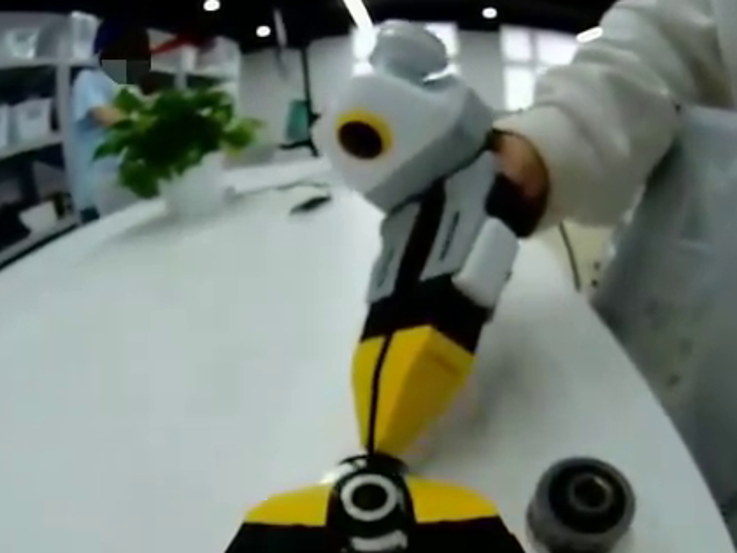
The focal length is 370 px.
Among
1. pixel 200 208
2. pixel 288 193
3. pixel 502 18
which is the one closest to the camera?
pixel 200 208

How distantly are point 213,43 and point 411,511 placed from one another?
4.87 metres

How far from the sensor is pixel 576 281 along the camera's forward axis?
327 mm

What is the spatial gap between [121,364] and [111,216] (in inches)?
41.62

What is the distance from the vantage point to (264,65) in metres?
4.08

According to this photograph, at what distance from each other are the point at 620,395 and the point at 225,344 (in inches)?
10.15

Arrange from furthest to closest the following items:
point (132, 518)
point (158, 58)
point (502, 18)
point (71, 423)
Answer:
point (502, 18) > point (158, 58) > point (71, 423) > point (132, 518)

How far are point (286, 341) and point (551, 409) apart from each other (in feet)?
0.57

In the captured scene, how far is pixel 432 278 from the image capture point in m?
0.14

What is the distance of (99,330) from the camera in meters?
0.28

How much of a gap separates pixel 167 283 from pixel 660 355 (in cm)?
46.4

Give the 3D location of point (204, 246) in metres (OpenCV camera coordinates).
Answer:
(-0.232, -0.046, 0.494)

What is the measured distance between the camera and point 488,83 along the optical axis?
4.24m

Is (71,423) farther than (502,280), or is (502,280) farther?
(71,423)

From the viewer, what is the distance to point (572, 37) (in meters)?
3.84

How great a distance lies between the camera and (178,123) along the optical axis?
61.5cm

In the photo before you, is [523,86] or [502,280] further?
[523,86]

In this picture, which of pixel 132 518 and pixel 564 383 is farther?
pixel 564 383

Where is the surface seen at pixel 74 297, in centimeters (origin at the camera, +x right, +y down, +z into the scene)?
(-37.3, 1.7, 36.8)

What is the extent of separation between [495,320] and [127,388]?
261 mm

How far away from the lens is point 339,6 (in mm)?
3926

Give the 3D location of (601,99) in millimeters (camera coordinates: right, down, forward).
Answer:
(158, -125, 198)

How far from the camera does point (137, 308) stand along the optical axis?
1.052ft
